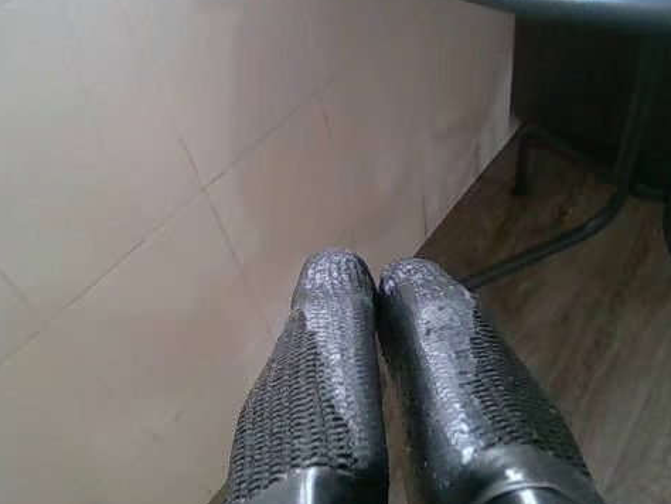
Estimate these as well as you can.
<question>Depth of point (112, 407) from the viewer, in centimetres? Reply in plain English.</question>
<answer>In camera coordinates, point (112, 407) has a depth of 59.8 centimetres.</answer>
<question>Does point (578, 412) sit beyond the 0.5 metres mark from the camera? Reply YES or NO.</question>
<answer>YES.</answer>
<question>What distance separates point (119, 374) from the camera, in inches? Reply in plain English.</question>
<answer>Seen from the camera, point (119, 374) lies at a depth of 23.1 inches.</answer>
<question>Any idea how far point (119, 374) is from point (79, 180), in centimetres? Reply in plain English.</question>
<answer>distance from point (119, 374) to point (79, 180) is roughly 22.2 centimetres</answer>
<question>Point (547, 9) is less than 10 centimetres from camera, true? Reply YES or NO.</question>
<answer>NO.</answer>
